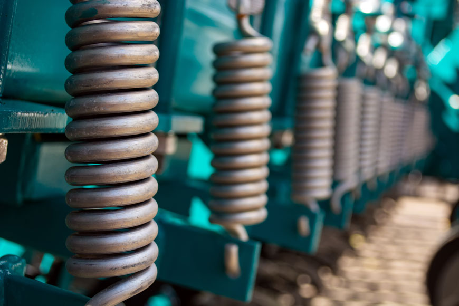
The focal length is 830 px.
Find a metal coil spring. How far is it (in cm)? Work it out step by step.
Pixel: (240, 133)
Edge pixels: (237, 236), (245, 38)
Apparent size = sqrt((245 - 237)**2 + (236 - 38)**2) = 198 px
Physical size ~ 16.0 cm
Depth = focal length * physical size / apparent size = 830 * 16.0 / 198 = 67.1 cm
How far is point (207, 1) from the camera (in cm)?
81.5
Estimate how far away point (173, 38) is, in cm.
72.5
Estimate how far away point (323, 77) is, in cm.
84.0
